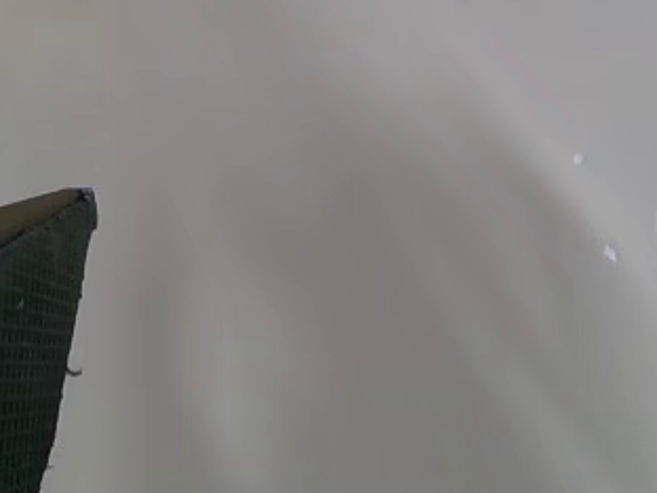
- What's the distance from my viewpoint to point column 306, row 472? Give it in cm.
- roughly 16.7 cm
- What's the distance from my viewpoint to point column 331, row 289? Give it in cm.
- roughly 17.6 cm
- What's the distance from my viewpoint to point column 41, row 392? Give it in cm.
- roughly 8.4 cm
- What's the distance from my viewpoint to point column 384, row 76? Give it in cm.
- roughly 18.9 cm
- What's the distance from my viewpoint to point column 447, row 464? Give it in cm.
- roughly 16.6 cm
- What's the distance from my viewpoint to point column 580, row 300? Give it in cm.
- roughly 17.3 cm
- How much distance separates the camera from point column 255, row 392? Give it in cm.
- roughly 17.1 cm
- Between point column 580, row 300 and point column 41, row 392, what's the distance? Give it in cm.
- roughly 12.0 cm
